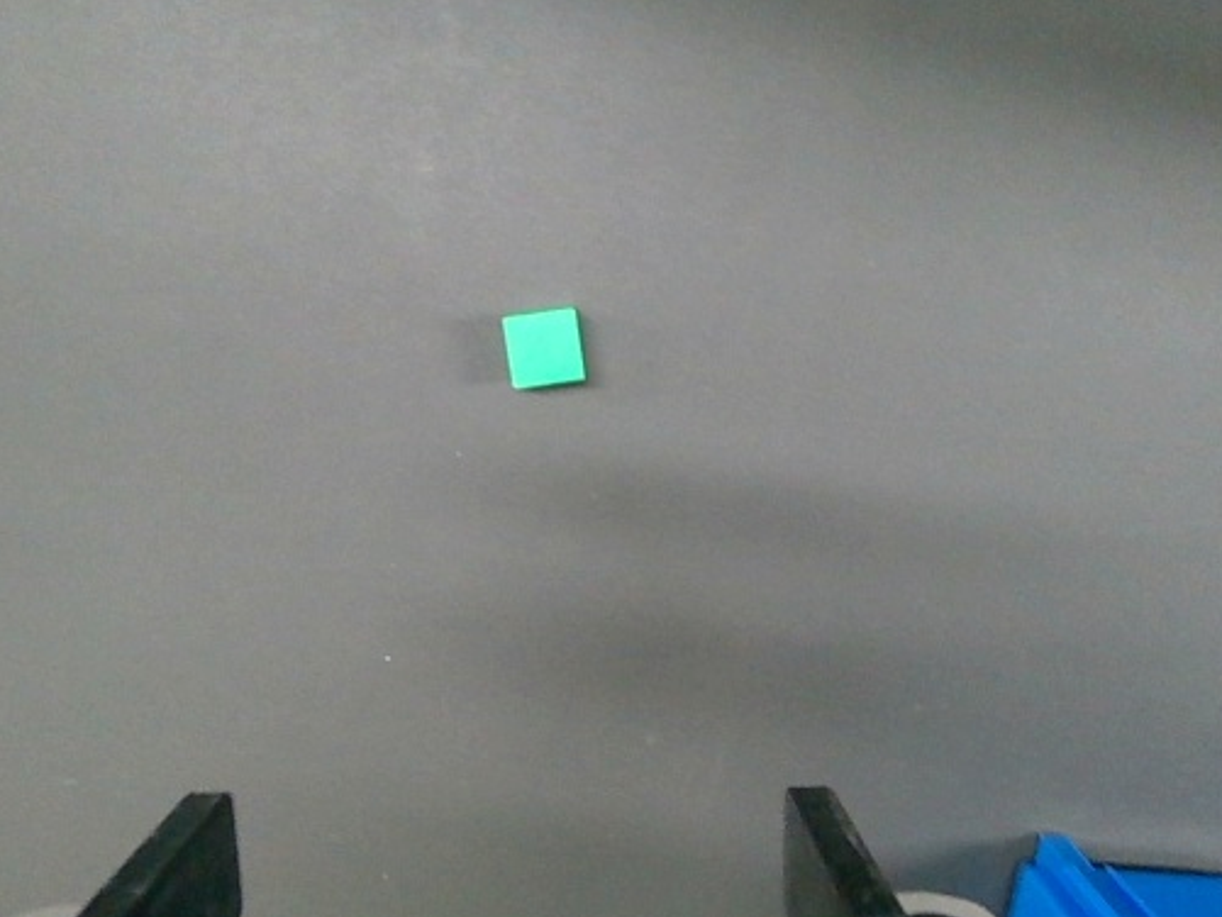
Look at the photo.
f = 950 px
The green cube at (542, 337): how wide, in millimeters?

37 mm

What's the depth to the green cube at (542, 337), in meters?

0.478 m

